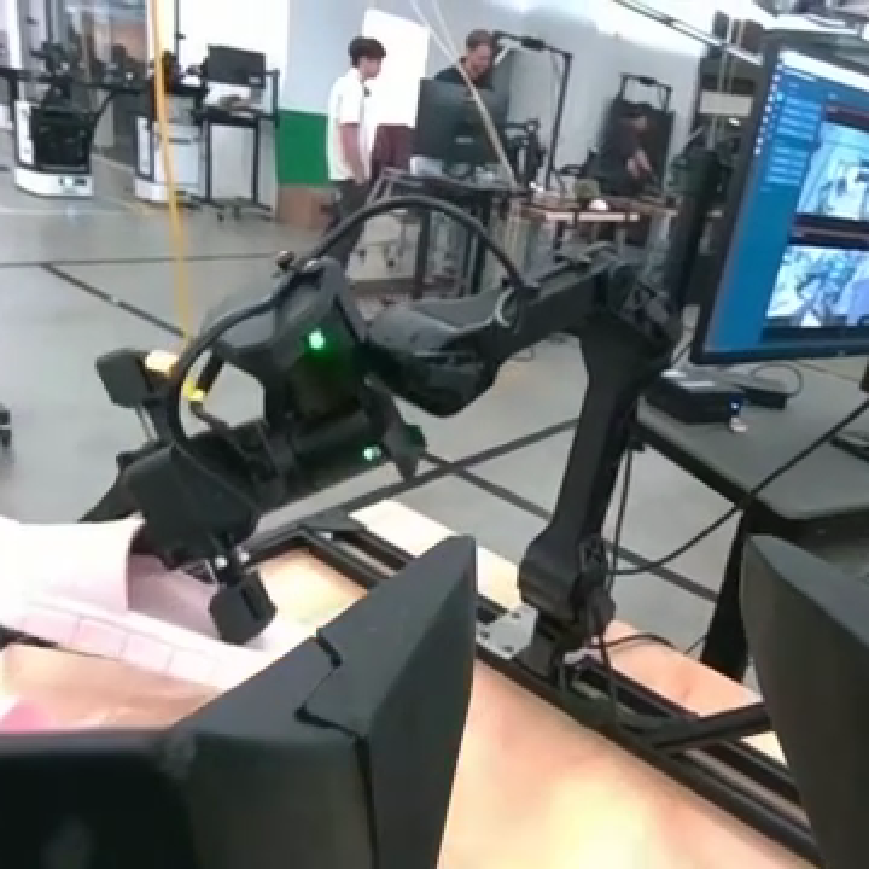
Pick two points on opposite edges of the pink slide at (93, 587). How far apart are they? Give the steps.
Actual size ~ 7.0 cm
Opposite edges: (78, 649), (110, 523)
Size in the image = sqrt((110 - 78)**2 + (649 - 523)**2) = 130 px
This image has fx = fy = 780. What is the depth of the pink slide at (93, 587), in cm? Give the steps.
Distance from the camera = focal length * actual size / size in the image = 780 * 7.0 / 130 = 42.0 cm
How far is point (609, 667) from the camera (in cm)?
79.1
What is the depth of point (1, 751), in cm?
3.5
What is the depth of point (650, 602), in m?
2.441
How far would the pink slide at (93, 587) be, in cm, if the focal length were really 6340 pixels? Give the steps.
Distance from the camera = focal length * actual size / size in the image = 6340 * 7.0 / 130 = 341.4 cm
